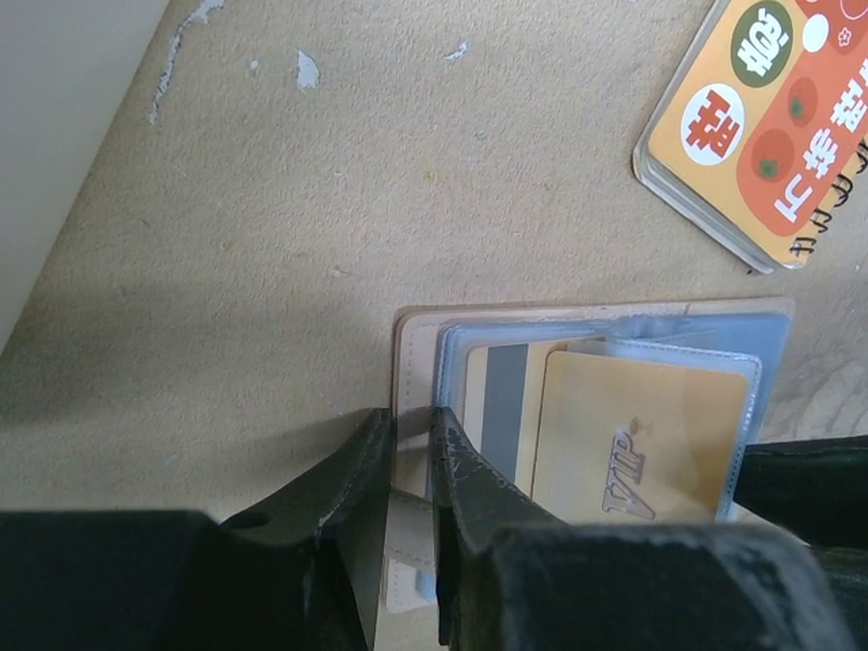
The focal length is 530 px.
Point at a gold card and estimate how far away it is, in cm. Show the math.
Pixel: (638, 441)
Opposite edges: (538, 433), (731, 457)
Size in pixels = sqrt((731 - 538)^2 + (457 - 433)^2) = 194 px
Actual size ≈ 5.7 cm
Distance = focal length * actual size / size in pixels = 530 * 5.7 / 194 = 15.6 cm
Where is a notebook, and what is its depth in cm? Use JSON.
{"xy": [752, 148], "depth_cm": 15.6}
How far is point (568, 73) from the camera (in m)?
0.14
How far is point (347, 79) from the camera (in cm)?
11.9
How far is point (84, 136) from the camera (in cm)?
10.4
